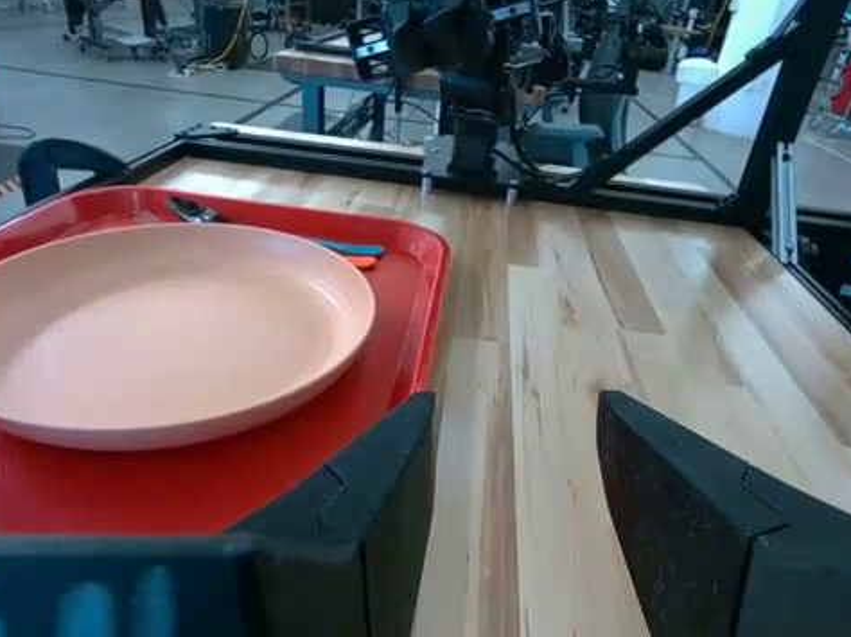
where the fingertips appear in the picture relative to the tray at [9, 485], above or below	above
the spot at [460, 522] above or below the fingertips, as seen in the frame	below
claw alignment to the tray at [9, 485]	left by 23.2 centimetres, down by 11.4 centimetres
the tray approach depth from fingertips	13.5 centimetres
